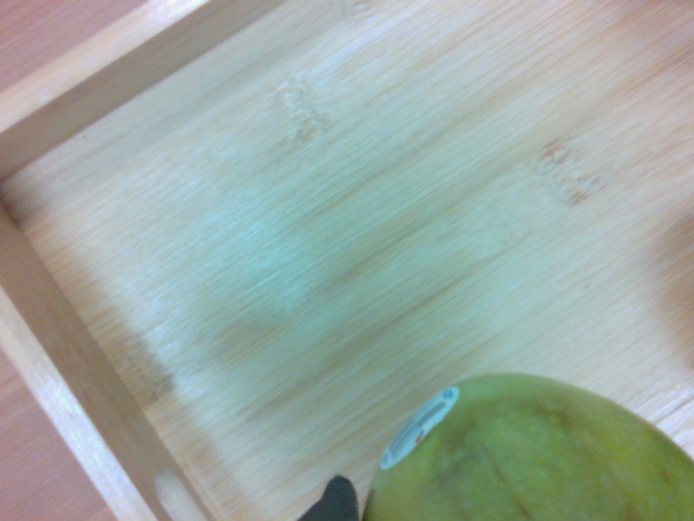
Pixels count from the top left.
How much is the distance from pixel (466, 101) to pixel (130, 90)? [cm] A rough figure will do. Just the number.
9
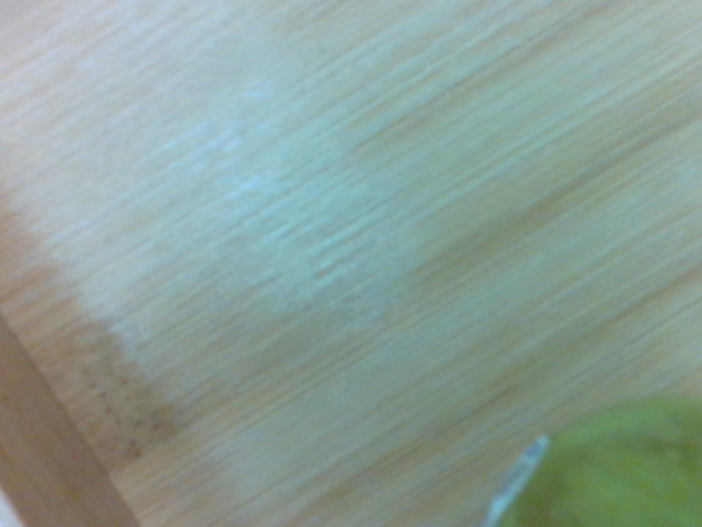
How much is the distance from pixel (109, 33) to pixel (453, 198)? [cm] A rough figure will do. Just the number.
5
